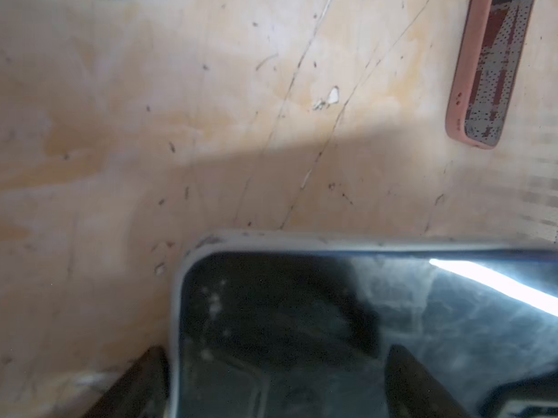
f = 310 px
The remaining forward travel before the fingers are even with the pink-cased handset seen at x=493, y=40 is 14.2 centimeters.
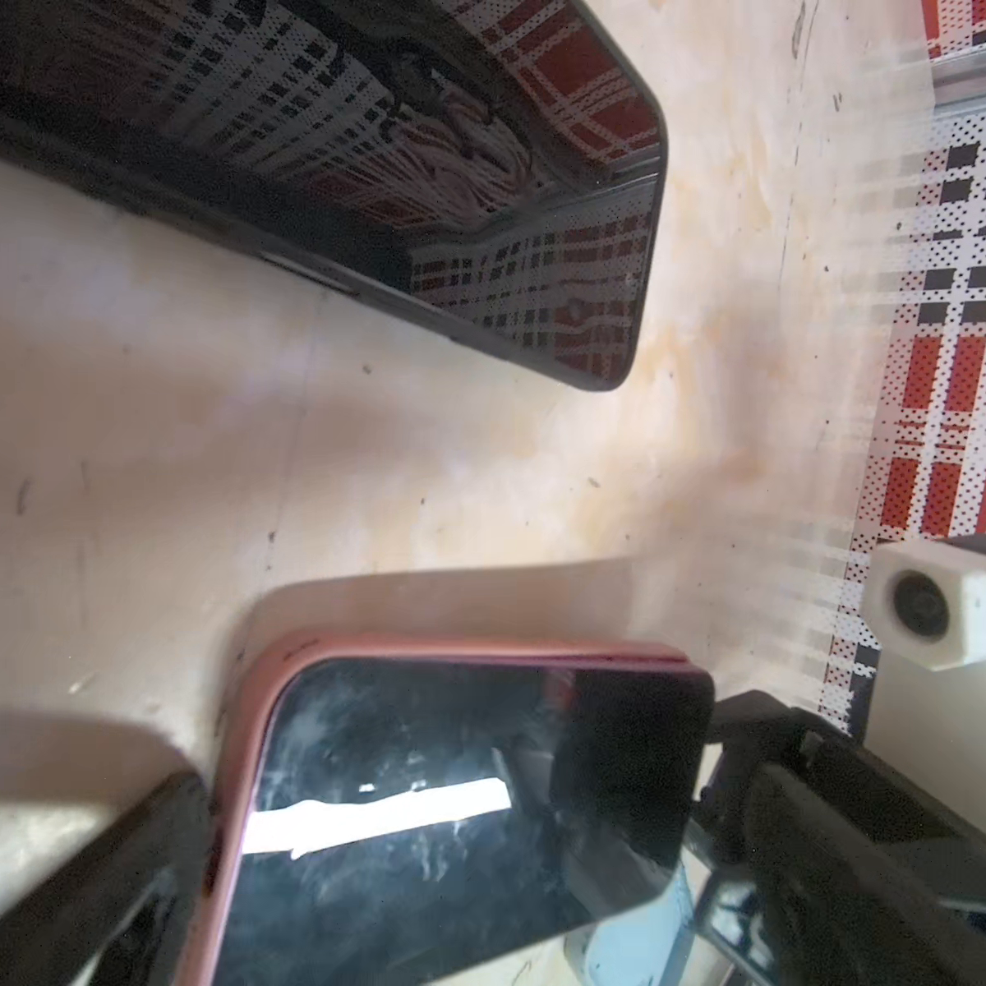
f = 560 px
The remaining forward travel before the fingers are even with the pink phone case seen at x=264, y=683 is 1.2 centimeters.
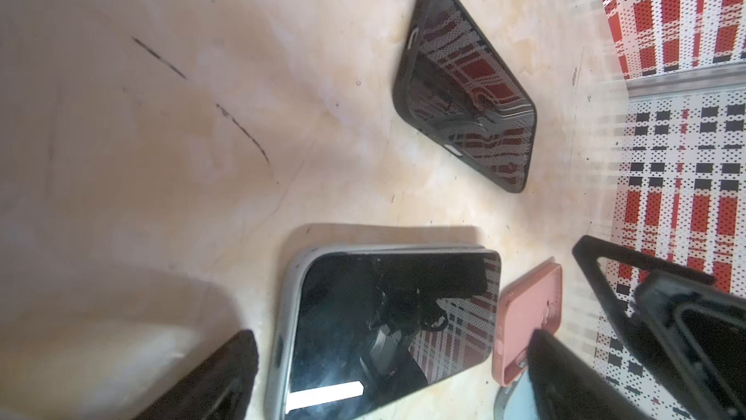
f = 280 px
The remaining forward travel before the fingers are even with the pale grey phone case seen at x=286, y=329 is 1.0 centimeters.
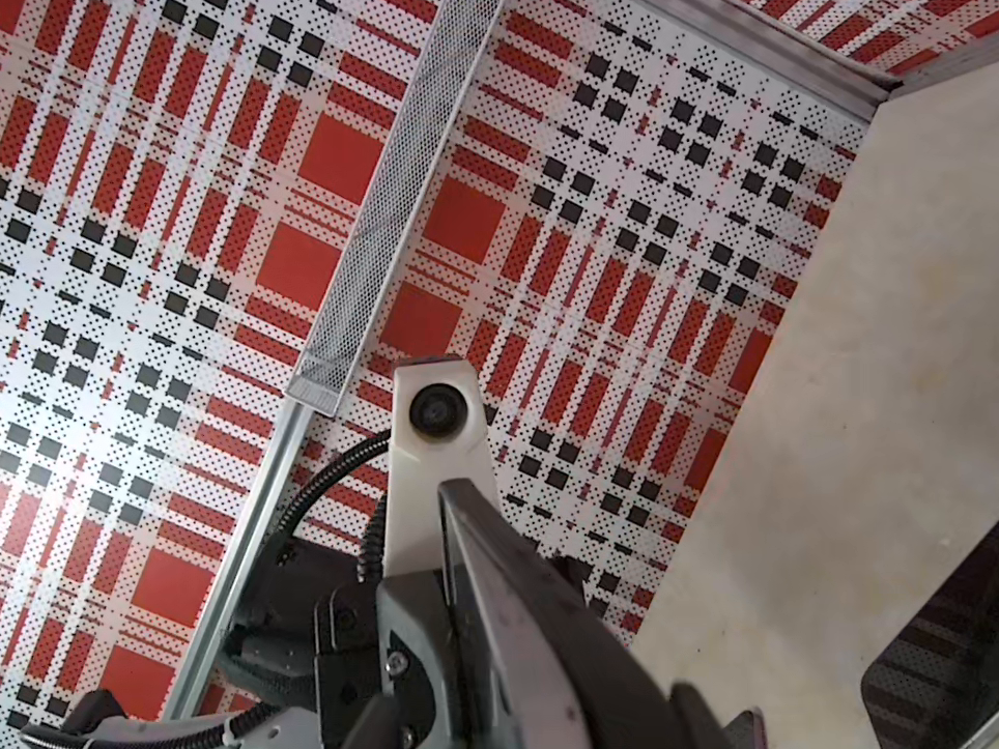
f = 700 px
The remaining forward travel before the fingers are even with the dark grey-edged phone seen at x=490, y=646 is 0.6 centimeters.
